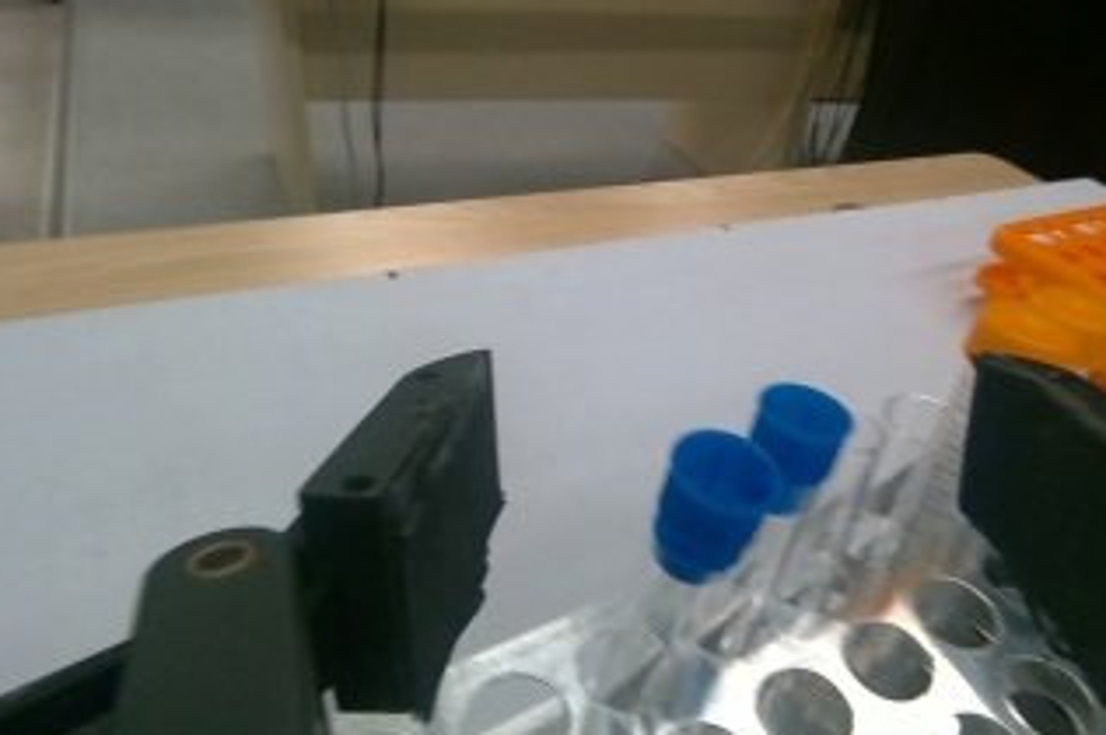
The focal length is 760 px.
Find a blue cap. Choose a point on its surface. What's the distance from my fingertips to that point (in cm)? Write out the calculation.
Where the fingertips would meet: at (721, 405), depth ~ 11.2 cm
Blue cap: at (722, 481), depth ~ 11.0 cm
Ahead = object depth - fingertip depth = 11.0 - 11.2 = -0.2 cm
Right of the fingertips ~ 0.0 cm
Down from the fingertips ~ 1.1 cm
Distance = sqrt(ahead**2 + right**2 + down**2) = sqrt((-0.2)**2 + 0.0**2 + 1.1**2) = 1.1 cm
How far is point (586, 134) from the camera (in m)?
2.289
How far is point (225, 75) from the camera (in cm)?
231.4
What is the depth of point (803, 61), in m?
1.832
